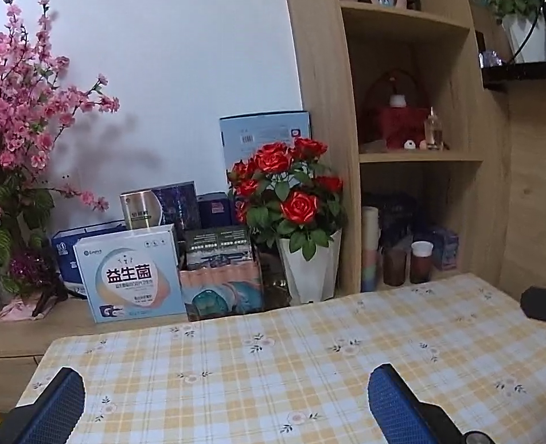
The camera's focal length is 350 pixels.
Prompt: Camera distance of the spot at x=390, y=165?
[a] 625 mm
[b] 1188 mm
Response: [b] 1188 mm

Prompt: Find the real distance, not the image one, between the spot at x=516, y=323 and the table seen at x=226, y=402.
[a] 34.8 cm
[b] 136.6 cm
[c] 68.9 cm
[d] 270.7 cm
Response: [c] 68.9 cm

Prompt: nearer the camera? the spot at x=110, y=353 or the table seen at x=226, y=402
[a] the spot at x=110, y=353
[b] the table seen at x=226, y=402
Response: [b] the table seen at x=226, y=402

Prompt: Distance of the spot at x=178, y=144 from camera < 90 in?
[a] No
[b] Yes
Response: [b] Yes

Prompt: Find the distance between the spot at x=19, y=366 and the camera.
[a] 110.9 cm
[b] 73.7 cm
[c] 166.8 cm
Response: [b] 73.7 cm

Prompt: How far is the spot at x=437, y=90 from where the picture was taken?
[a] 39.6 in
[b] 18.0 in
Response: [a] 39.6 in

